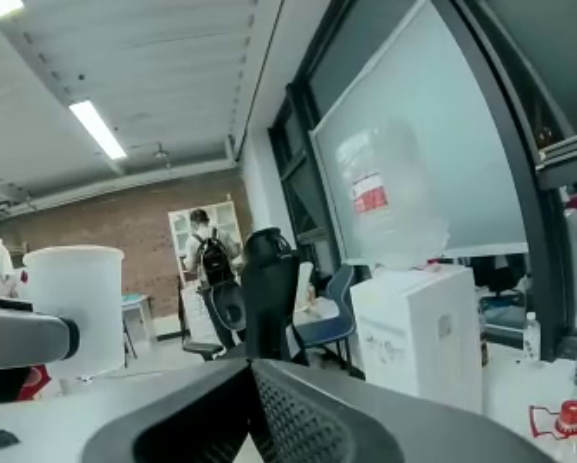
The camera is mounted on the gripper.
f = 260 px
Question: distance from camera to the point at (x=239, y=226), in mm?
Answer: 3892 millimetres, roughly.

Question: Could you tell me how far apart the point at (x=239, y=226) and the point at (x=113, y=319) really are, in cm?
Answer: roughly 380.6 centimetres

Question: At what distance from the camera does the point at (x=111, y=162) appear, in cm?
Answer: 313.5 centimetres from the camera.

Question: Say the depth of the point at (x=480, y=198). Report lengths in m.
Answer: 1.052 metres or so.

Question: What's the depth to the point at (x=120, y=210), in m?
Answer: 3.460 metres, roughly.

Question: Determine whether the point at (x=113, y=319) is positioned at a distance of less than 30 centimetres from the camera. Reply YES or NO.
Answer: YES.

